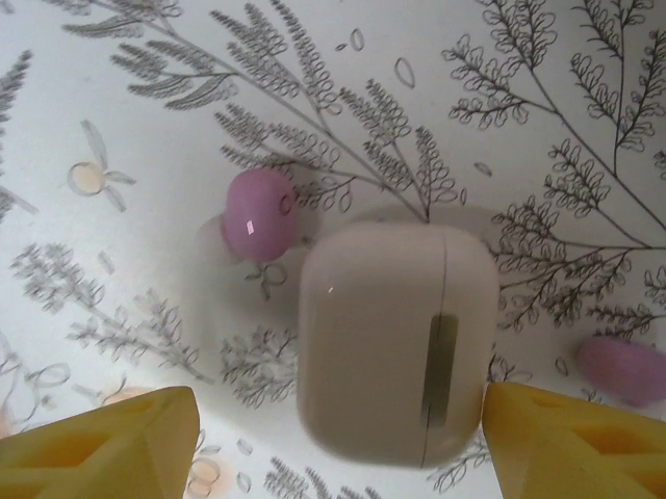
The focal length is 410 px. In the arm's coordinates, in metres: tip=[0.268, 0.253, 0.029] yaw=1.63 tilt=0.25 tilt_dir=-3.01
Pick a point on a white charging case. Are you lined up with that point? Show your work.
White charging case: at (395, 333)
Going straight down, the gripper lands at: (341, 403)
Offset right in the picture ≈ 0.012 m
Offset up in the picture ≈ 0.018 m
Picture right, in the arm's axes = (cos(yaw), sin(yaw)) = (cos(1.63), sin(1.63)) = (-0.059, 0.998)
Picture up, in the arm's axes = (-sin(yaw), cos(yaw)) = (-0.998, -0.059)
Move = offset right × picture right + offset up × picture up = 0.012 × (-0.059, 0.998) + 0.018 × (-0.998, -0.059) = (-0.019, 0.011) m
New position = tip + move = (0.268, 0.253) + (-0.019, 0.011) = (0.249, 0.264) m
Length of the move = √((-0.019)² + 0.011²) = 0.022 m
Lined up (within 0.02 m)? 0.022 ≥ 0.02, so no
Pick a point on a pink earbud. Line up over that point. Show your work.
Pink earbud: at (258, 213)
Going straight down, the gripper lands at: (341, 403)
Offset right in the picture ≈ -0.016 m
Offset up in the picture ≈ 0.043 m
Picture right, in the arm's axes = (cos(yaw), sin(yaw)) = (cos(1.63), sin(1.63)) = (-0.059, 0.998)
Picture up, in the arm's axes = (-sin(yaw), cos(yaw)) = (-0.998, -0.059)
Move = offset right × picture right + offset up × picture up = -0.016 × (-0.059, 0.998) + 0.043 × (-0.998, -0.059) = (-0.042, -0.019) m
New position = tip + move = (0.268, 0.253) + (-0.042, -0.019) = (0.226, 0.234) m
Length of the move = √((-0.042)² + (-0.019)²) = 0.046 m
Already lined up (within 0.02 m)? 0.046 ≥ 0.02, so no
